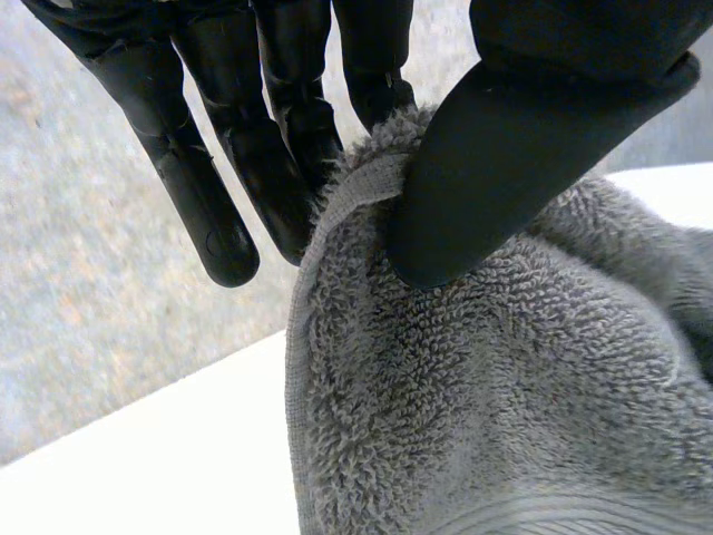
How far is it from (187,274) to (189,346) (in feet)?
0.337

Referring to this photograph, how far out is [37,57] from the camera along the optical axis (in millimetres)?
516

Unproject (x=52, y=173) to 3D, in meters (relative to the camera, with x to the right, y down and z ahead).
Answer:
(-0.377, -0.121, 0.536)

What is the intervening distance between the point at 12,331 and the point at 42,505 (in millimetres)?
222

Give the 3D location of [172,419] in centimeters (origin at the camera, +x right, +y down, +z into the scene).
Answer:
(-22.2, 17.8, 52.1)

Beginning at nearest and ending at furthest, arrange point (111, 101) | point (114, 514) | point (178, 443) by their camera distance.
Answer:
point (114, 514) → point (178, 443) → point (111, 101)

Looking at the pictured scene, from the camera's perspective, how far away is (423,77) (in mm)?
708

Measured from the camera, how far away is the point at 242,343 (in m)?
0.650

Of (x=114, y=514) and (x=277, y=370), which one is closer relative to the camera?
(x=114, y=514)

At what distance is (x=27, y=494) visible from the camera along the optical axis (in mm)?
470

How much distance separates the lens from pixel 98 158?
55.2cm

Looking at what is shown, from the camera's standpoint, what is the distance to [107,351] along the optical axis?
58.3cm

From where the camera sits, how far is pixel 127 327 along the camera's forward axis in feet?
1.932

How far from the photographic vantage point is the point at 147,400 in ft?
1.948

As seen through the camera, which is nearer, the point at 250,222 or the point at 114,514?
the point at 114,514

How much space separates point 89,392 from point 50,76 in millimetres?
403

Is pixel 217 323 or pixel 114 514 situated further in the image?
pixel 217 323

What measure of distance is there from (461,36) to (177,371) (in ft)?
2.279

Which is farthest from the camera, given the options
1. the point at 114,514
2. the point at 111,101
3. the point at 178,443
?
the point at 111,101

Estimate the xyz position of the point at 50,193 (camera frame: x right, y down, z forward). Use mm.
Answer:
(-381, -97, 537)

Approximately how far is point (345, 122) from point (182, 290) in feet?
1.137

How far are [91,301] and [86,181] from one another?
155 millimetres

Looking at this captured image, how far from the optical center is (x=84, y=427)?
58.3 centimetres
